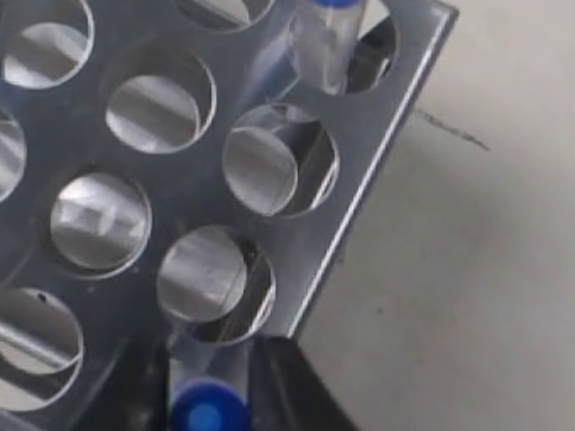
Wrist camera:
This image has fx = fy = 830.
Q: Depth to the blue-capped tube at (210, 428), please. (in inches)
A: 4.3 inches.
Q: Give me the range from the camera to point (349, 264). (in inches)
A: 9.7 inches.
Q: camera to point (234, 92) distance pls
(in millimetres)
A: 153 millimetres.
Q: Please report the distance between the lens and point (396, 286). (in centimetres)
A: 24.8 centimetres.
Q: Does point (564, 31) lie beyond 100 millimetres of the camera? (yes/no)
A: Yes.
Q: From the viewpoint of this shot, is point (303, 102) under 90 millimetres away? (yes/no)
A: No.
